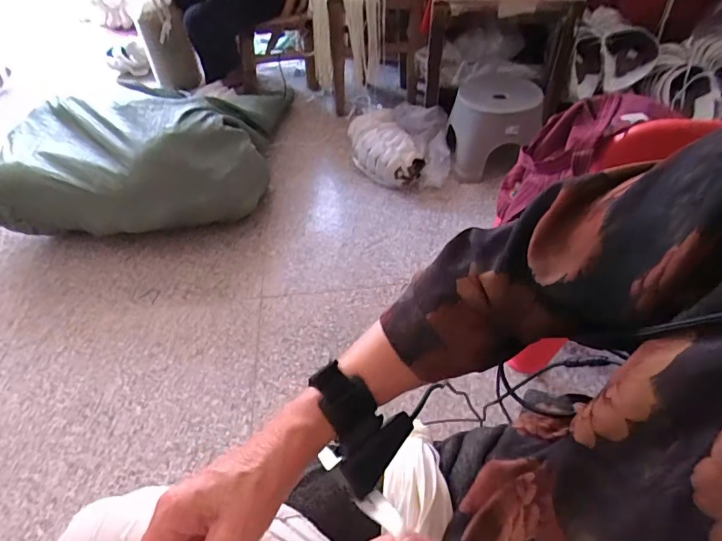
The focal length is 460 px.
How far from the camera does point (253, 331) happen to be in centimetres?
110.8

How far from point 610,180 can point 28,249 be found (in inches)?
59.98

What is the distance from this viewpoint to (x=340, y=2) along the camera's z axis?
161.0cm

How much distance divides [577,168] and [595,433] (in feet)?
1.743

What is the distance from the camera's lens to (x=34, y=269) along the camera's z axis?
4.157ft

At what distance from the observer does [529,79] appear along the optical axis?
1492 millimetres

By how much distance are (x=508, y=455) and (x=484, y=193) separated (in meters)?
1.054

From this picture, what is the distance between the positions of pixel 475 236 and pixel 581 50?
1.447m

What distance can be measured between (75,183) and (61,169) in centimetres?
5.1

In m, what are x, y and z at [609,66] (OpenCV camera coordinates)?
(0.766, -0.629, 1.421)

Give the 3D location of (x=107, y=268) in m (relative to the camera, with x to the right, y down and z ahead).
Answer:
(-0.692, -0.005, 1.260)

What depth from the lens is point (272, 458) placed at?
0.304 meters

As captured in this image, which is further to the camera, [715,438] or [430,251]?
[430,251]

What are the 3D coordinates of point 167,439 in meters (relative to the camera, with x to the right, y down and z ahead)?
(-0.388, 0.338, 0.924)

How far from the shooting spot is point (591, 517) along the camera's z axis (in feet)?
0.840

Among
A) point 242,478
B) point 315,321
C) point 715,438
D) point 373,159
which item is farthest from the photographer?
point 373,159

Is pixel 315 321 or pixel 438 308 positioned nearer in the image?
pixel 438 308

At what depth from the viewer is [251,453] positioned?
0.309 m

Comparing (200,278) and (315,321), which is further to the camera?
(200,278)

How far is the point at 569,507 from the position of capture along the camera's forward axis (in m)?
0.268

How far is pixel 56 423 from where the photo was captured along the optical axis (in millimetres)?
958

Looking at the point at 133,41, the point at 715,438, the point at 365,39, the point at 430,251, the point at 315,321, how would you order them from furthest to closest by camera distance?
the point at 133,41, the point at 365,39, the point at 430,251, the point at 315,321, the point at 715,438

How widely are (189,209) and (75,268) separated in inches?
14.08
